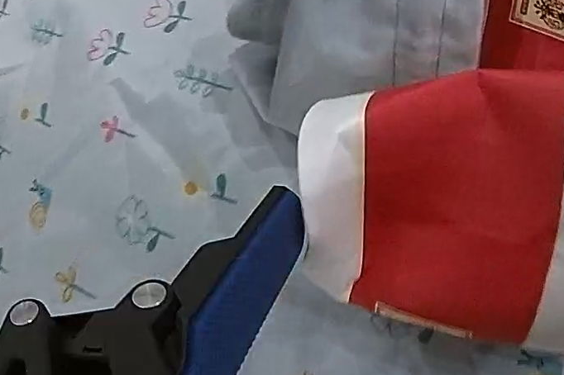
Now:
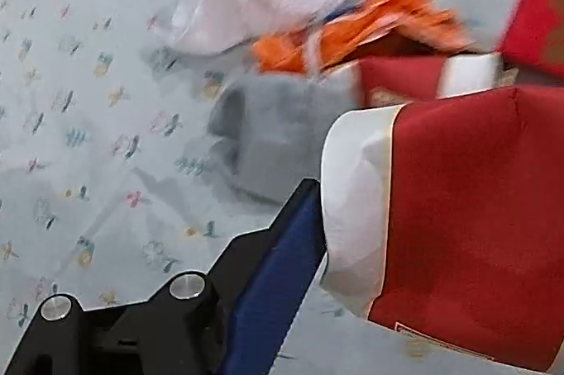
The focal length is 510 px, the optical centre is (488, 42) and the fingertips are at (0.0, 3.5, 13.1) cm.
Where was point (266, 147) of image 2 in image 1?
[327, 62]
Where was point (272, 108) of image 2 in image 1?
out of view
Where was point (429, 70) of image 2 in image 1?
out of view
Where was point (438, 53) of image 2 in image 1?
out of view
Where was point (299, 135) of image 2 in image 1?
[387, 45]
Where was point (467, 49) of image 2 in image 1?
out of view
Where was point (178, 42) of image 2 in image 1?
out of view
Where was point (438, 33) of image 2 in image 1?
out of view
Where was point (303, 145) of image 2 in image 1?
[388, 63]
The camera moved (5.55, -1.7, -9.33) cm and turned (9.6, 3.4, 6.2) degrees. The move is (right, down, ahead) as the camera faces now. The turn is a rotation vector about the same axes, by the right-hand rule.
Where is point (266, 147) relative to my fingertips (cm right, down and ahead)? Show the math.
Same point in image 1: (327, 62)
Lens distortion: too large to triangulate
Estimated depth ≈ 22.5 cm
Right of the camera ≈ -10.7 cm
Down from the camera ≈ 5.0 cm
From the fingertips = (right, down, depth) - fingertips = (-10.7, 5.0, 22.5) - (0.0, 3.5, 13.1) = (-10.7, 1.5, 9.4) cm
Would the fingertips close on that exact spot? no
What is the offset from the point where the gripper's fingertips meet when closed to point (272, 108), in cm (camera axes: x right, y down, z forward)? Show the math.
Same point in image 1: out of view, so can't triangulate
Estimated depth ≈ 22.5 cm
Right of the camera ≈ -10.3 cm
Down from the camera ≈ 3.1 cm
From the fingertips = (right, down, depth) - fingertips = (-10.3, 3.1, 22.5) - (0.0, 3.5, 13.1) = (-10.3, -0.4, 9.4) cm
Would the fingertips close on that exact spot? no
